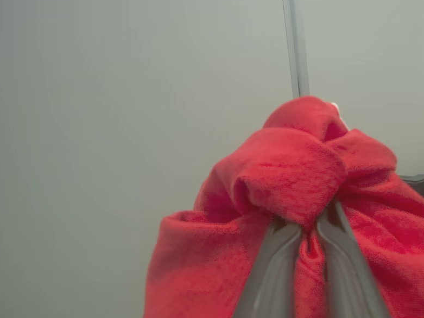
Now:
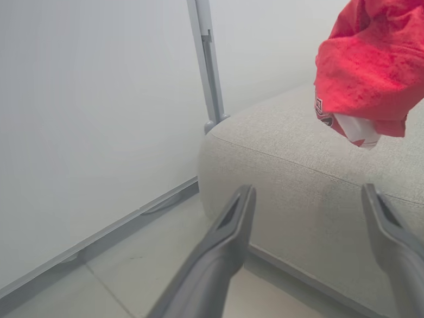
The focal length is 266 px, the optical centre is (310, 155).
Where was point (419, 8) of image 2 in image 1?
moved
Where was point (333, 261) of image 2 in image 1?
out of view
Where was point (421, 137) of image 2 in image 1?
out of view
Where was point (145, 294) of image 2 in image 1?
out of view
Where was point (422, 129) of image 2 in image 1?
out of view
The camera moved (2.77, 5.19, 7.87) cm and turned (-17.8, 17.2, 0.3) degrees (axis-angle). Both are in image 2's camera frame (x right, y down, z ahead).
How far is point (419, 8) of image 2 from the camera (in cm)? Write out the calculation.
In image 1: it moved, so can't triangulate
Estimated depth ~ 17.3 cm
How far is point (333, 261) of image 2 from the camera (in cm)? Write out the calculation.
In image 1: out of view, so can't triangulate
Estimated depth ~ 43.7 cm
